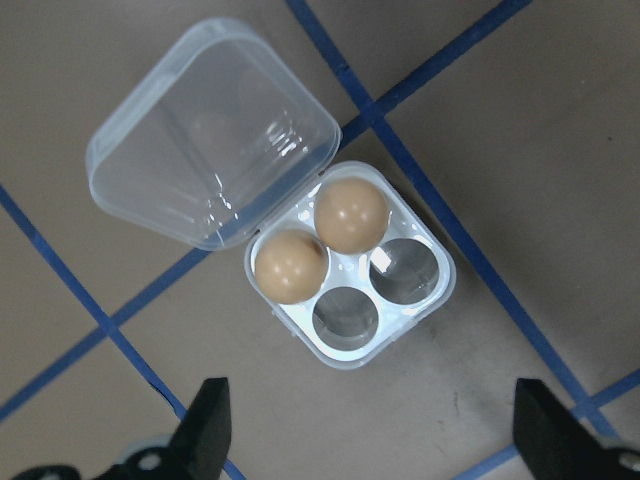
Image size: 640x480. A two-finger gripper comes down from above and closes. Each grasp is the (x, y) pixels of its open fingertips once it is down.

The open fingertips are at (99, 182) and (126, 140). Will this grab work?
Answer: No

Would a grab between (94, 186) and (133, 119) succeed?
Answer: No

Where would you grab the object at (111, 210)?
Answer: [[107, 74], [186, 128]]

